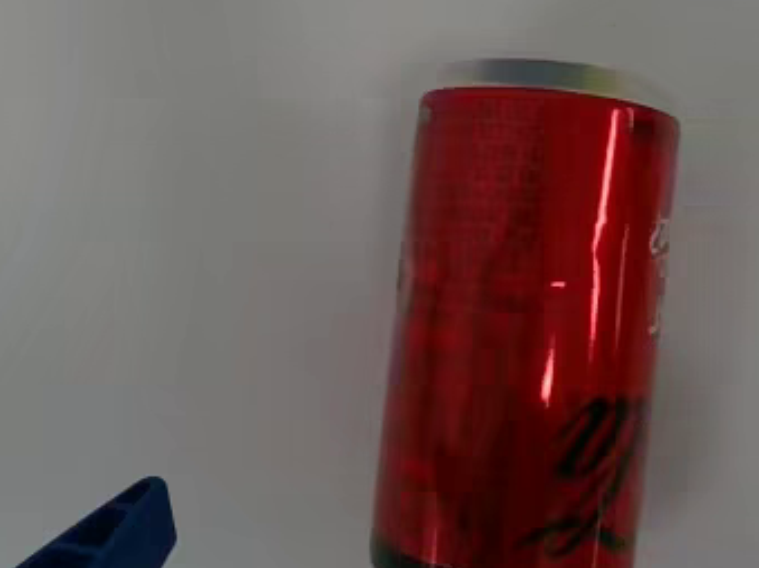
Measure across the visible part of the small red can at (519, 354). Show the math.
True span ≈ 4.9 cm
Opposite edges: (393, 340), (653, 369)
Apparent span = √((653 − 393)² + (369 − 340)²) = 262 px
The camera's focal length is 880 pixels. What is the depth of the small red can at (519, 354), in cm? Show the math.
Depth = focal length × true span ÷ apparent span = 880 × 4.9 ÷ 262 = 16.5 cm
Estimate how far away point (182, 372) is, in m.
0.198
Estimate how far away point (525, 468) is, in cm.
15.2
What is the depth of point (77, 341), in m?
0.198
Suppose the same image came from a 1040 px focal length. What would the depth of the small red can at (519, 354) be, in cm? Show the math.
Depth = focal length × true span ÷ apparent span = 1040 × 4.9 ÷ 262 = 19.5 cm
